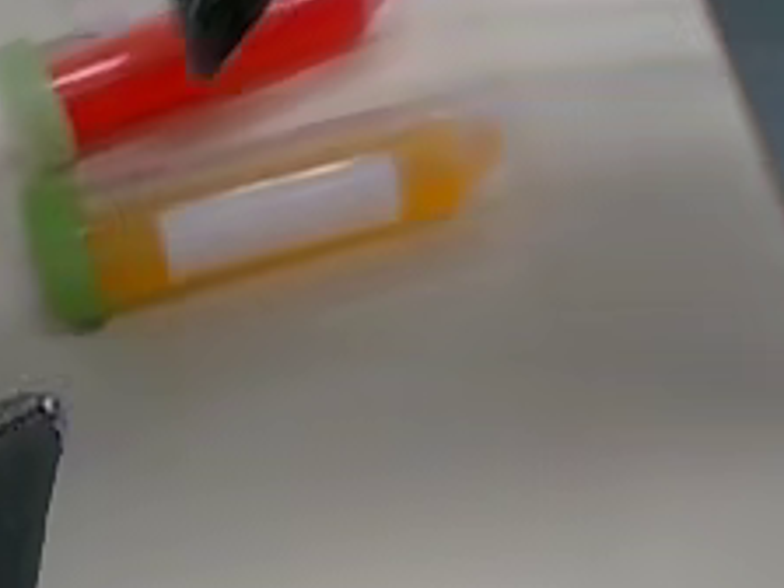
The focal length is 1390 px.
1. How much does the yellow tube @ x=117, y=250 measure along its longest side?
104 mm.
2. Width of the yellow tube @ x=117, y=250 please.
28 mm.
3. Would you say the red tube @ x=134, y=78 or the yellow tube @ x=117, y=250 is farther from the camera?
The red tube.
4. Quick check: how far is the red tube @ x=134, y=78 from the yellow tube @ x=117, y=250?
72 mm.
